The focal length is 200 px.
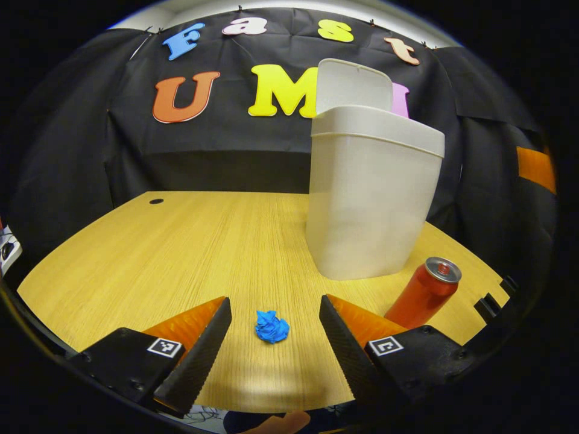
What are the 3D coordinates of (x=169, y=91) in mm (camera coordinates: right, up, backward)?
(-484, 604, -513)

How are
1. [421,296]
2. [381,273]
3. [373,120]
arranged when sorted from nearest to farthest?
[421,296] < [373,120] < [381,273]

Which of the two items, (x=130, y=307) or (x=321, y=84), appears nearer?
(x=130, y=307)

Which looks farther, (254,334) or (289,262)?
(289,262)

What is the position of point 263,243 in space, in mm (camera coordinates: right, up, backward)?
(-50, -59, -374)

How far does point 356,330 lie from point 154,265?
1.026ft

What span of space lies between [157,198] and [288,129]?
56.8 centimetres

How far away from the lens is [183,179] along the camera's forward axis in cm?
67.3

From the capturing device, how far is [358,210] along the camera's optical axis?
23.4cm

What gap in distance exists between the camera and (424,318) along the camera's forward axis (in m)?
0.141

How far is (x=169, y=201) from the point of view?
1.826 feet

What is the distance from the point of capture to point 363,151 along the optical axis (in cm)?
20.1

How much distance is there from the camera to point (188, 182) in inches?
26.79

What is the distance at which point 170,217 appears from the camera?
439mm

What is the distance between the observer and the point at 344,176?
0.722 ft

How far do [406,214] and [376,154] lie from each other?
0.369ft

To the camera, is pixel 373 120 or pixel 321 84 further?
pixel 321 84

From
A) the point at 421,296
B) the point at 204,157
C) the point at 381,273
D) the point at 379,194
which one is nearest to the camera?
the point at 421,296

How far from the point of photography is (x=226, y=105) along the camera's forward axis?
0.601 m

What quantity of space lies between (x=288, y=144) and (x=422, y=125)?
1.861ft

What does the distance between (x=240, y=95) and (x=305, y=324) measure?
32.33 inches

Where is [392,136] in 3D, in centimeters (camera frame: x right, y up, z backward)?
(12.6, 11.0, -19.0)

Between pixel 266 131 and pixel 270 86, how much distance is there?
0.743 feet
